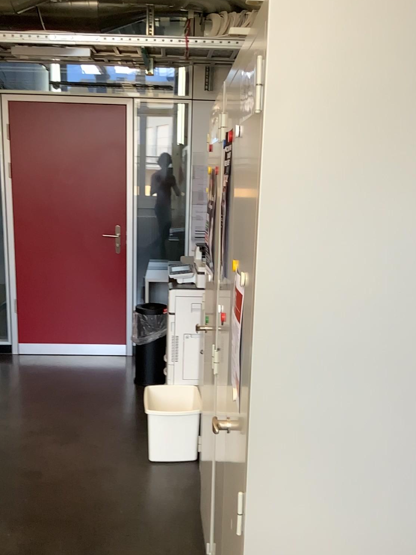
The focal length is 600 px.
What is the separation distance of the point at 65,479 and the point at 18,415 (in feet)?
3.09

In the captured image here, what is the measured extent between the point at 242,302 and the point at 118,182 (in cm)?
386

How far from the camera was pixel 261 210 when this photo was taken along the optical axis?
40.6 inches

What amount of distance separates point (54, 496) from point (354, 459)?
2.21 m

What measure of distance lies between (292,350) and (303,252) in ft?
0.59

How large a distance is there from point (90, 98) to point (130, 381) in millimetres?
2274

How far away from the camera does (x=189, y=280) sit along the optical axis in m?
3.25

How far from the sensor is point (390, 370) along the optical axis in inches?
42.9

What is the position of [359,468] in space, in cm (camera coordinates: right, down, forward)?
(29, 36, 112)

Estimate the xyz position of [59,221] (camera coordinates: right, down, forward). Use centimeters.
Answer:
(-123, -46, 494)

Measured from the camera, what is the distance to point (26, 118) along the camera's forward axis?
189 inches

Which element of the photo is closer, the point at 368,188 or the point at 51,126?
the point at 368,188

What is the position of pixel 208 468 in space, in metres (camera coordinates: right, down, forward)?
(0.00, 0.74, 2.29)

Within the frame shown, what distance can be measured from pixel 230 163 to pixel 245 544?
100cm

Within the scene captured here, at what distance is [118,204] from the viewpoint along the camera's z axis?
495cm

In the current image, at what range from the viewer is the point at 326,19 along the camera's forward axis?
0.98 metres

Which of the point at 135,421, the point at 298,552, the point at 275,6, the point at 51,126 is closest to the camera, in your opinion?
the point at 275,6

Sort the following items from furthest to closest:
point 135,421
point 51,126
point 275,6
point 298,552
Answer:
point 51,126 → point 135,421 → point 298,552 → point 275,6

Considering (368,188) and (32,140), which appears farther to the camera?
(32,140)

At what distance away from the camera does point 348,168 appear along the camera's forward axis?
3.34 ft

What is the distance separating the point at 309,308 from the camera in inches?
41.9

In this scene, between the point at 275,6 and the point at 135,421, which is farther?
the point at 135,421

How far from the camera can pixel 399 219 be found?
104cm
